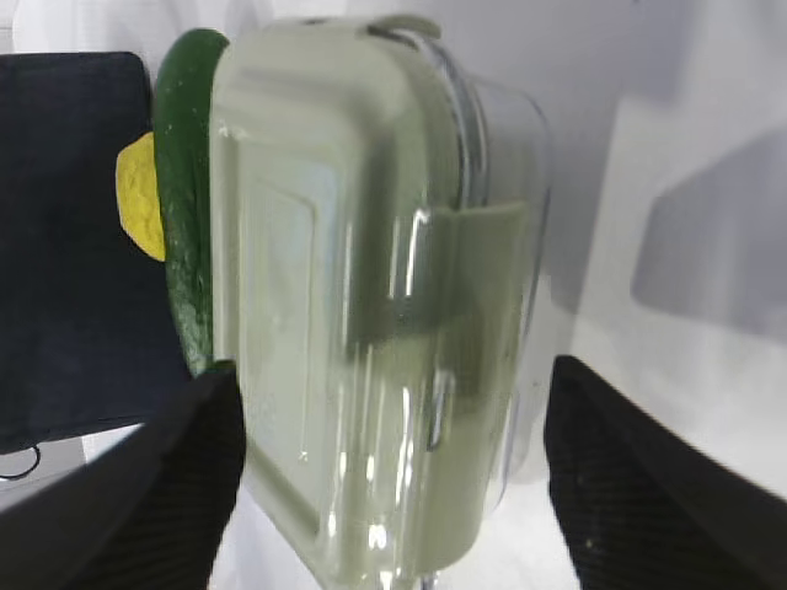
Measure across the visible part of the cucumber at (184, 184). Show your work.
Actual size: about 13.7 cm
Opposite edges: (177, 331), (193, 29)
Apparent size = sqrt((193 - 177)^2 + (331 - 29)^2) = 302 px
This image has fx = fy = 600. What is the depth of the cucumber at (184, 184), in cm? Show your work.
Depth = focal length * actual size / apparent size = 600 * 13.7 / 302 = 27.2 cm
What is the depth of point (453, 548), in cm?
14.1
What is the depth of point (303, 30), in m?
0.138
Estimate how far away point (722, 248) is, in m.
0.125
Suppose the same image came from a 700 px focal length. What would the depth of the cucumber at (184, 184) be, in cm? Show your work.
Depth = focal length * actual size / apparent size = 700 * 13.7 / 302 = 31.8 cm
